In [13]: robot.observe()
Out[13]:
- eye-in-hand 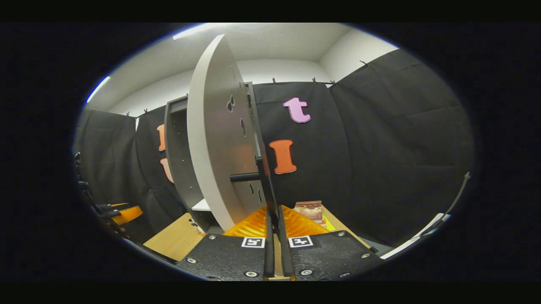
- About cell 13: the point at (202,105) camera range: 78mm.
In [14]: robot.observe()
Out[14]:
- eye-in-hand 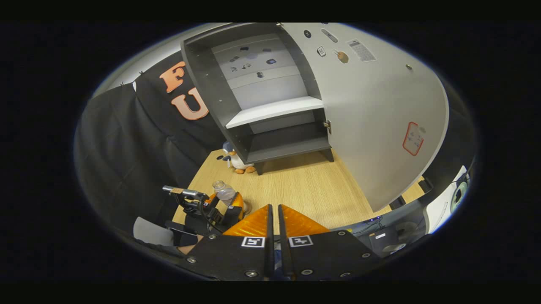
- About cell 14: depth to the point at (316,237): 64mm.
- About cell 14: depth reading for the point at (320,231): 80mm.
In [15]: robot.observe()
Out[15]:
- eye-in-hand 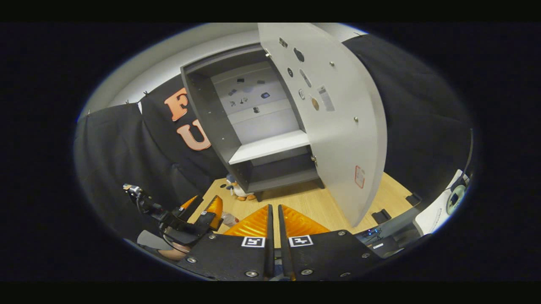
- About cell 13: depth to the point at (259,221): 96mm.
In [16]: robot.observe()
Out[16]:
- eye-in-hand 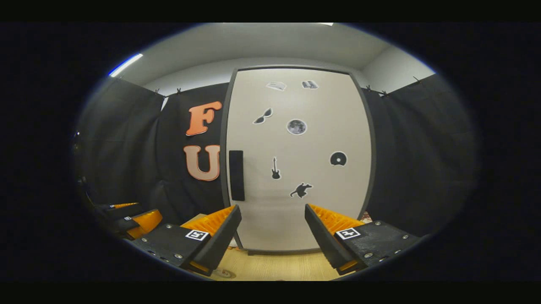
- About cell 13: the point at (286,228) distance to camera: 85mm.
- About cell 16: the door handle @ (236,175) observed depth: 264mm.
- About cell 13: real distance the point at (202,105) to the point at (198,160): 42mm.
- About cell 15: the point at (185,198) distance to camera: 893mm.
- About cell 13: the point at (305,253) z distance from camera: 48mm.
